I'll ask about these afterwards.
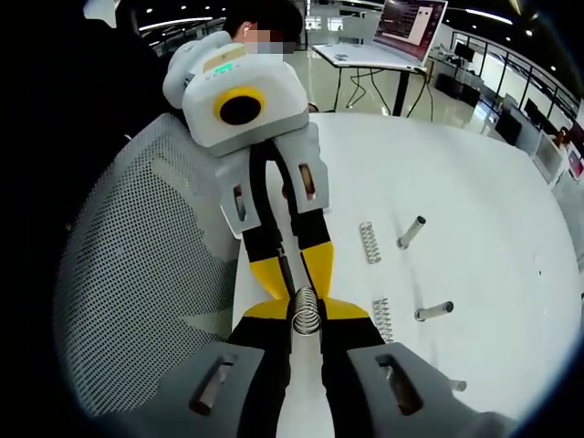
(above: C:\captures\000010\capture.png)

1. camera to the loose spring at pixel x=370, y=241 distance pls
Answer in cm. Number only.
22.7
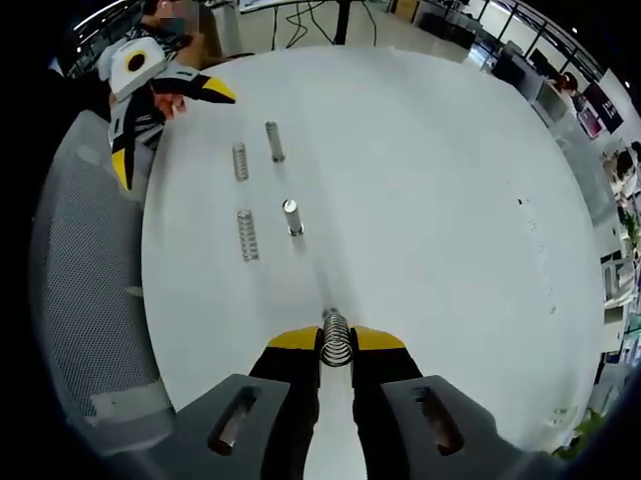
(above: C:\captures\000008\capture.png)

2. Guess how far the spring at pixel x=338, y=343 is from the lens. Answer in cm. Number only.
10.7
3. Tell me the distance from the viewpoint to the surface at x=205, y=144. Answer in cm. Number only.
24.8
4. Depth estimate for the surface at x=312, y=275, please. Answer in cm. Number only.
20.1
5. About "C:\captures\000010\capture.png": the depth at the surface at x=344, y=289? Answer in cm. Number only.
19.8
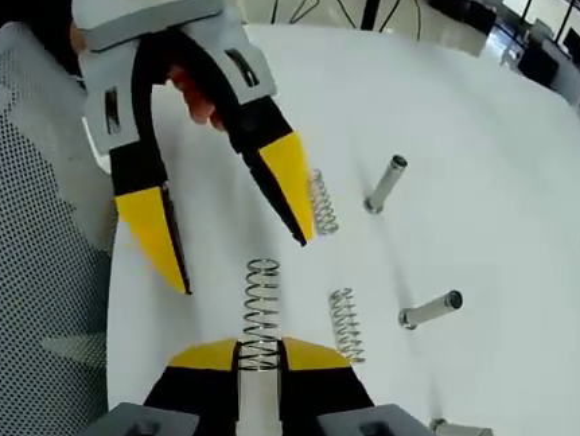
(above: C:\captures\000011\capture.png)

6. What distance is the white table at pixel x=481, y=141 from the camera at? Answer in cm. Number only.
30.3
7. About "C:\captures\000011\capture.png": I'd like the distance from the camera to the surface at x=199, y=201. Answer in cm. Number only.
21.6
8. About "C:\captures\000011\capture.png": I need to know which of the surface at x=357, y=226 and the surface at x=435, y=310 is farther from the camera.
surface at x=357, y=226
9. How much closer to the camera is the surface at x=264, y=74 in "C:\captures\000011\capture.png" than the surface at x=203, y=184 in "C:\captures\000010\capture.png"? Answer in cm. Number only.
10.0
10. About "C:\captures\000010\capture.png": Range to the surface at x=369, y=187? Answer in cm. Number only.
28.0
